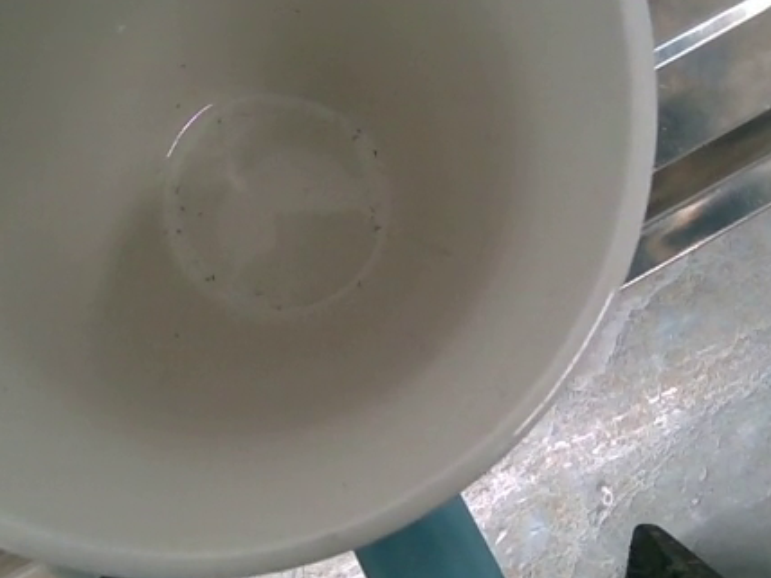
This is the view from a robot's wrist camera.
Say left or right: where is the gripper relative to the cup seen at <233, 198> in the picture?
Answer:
right
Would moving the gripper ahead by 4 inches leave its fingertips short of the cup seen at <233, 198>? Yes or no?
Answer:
No.
